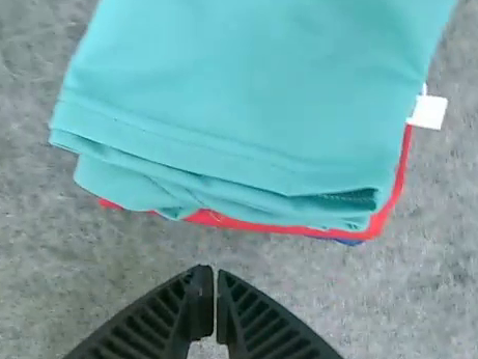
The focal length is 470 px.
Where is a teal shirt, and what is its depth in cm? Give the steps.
Pixel: (258, 80)
Opposite edges: (75, 54), (446, 104)
Apparent span = sqrt((446 - 75)^2 + (104 - 54)^2) = 374 px
Physical span ≈ 15.5 cm
Distance = focal length * physical span / apparent span = 470 * 15.5 / 374 = 19.5 cm
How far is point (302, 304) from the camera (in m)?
0.293
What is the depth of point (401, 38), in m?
0.196
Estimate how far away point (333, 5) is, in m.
0.192
